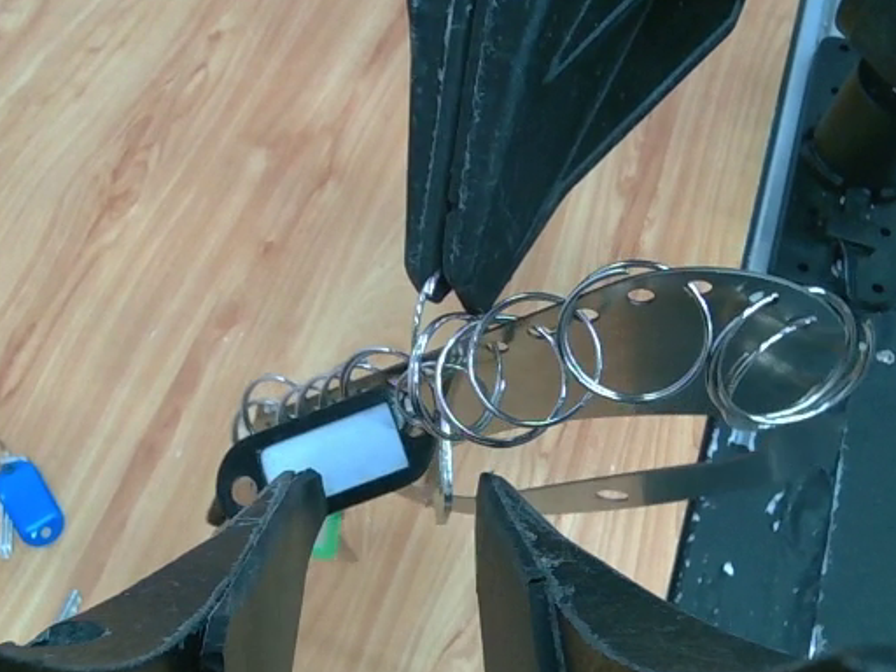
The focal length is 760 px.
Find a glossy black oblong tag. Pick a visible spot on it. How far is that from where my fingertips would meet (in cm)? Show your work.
Where the fingertips would meet: at (389, 490), depth: about 14.9 cm
Glossy black oblong tag: at (343, 441), depth: about 15.8 cm
Forward = object depth - fingertip depth = 15.8 - 14.9 = 0.9 cm
Right of the fingertips: about -1.0 cm
Down from the fingertips: about -0.9 cm
Straight-line distance = sqrt(forward^2 + right^2 + down^2) = sqrt(0.9^2 + (-1.0)^2 + (-0.9)^2) = 1.6 cm
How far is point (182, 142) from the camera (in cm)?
47.7
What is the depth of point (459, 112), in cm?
12.0
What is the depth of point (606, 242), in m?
0.439
